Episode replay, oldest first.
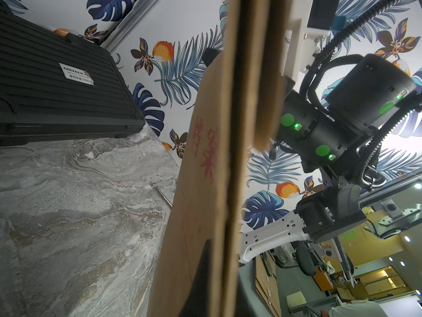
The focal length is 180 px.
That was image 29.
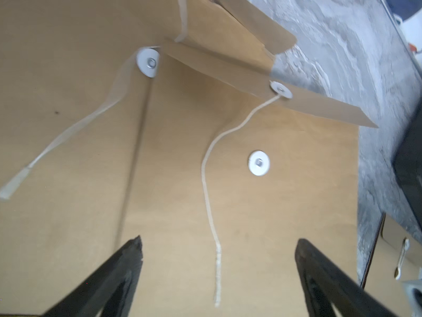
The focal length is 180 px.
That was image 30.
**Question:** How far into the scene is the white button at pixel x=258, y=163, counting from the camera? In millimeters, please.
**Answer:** 214 mm

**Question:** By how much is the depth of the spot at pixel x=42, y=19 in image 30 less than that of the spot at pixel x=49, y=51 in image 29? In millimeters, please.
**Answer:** 260 mm

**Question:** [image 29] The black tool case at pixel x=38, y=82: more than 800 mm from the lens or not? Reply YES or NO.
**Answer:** NO

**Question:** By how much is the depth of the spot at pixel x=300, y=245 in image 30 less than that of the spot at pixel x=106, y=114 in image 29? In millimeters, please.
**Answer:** 356 mm

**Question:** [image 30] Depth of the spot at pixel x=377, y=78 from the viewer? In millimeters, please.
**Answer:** 306 mm

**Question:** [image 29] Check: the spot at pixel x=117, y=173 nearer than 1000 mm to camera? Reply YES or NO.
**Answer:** YES

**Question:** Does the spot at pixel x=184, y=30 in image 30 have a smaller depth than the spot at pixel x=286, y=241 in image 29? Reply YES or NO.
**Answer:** YES

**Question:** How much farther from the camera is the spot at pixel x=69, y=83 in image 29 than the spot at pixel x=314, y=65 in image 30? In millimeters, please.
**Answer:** 155 mm

